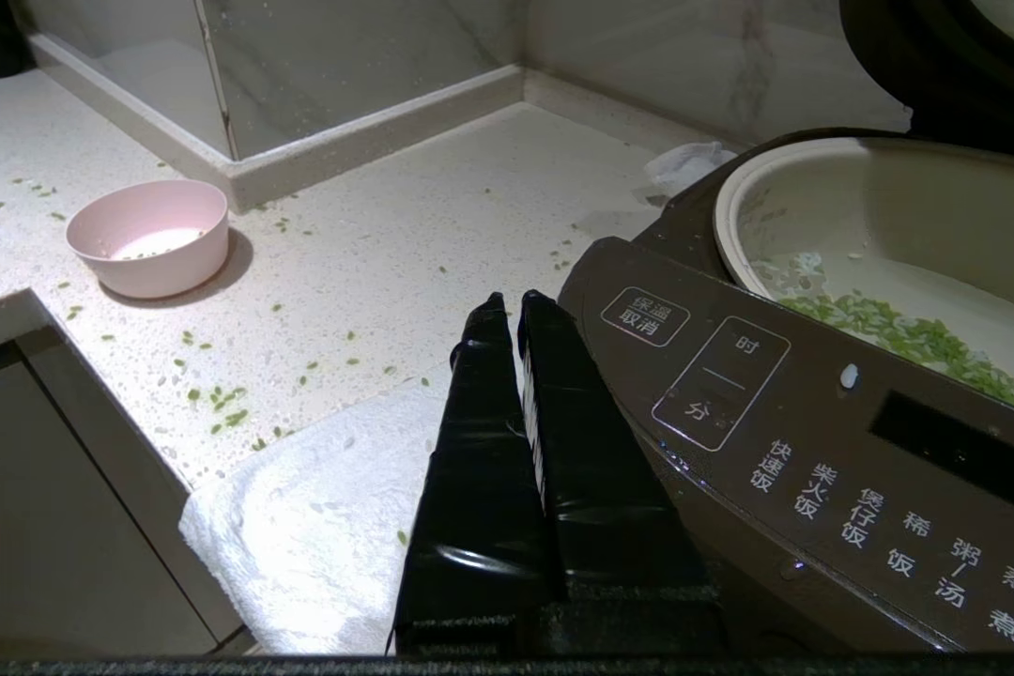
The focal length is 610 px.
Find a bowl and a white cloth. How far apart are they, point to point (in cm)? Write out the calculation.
Bowl: pixel (148, 236), depth ≈ 48.8 cm
White cloth: pixel (290, 527), depth ≈ 30.1 cm
Gap in the image plane ≈ 24.9 cm
Depth gap = 48.8 - 30.1 = 18.7 cm
Distance = sqrt(gap in the image plane^2 + depth gap^2) = sqrt(24.9^2 + 18.7^2) = 31.1 cm
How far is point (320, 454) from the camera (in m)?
0.330
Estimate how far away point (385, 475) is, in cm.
32.1
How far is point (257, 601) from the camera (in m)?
0.276
